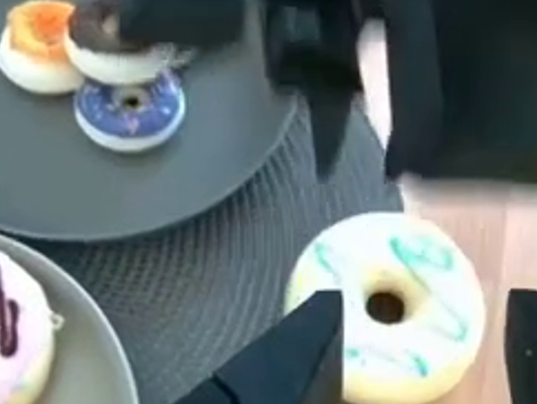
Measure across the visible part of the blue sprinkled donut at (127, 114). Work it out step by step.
Real span ≈ 4.9 cm
Edge pixels: (77, 120), (185, 108)
Span in the image = √((185 − 77)² + (120 − 108)²) = 109 px
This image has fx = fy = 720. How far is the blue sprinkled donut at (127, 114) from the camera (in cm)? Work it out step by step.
Depth = focal length × real span / span in the image = 720 × 4.9 / 109 = 32.4 cm
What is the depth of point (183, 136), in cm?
35.0
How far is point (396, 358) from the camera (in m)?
0.28
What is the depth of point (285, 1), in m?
0.20
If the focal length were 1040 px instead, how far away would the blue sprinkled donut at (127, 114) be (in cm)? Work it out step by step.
Depth = focal length × real span / span in the image = 1040 × 4.9 / 109 = 46.8 cm
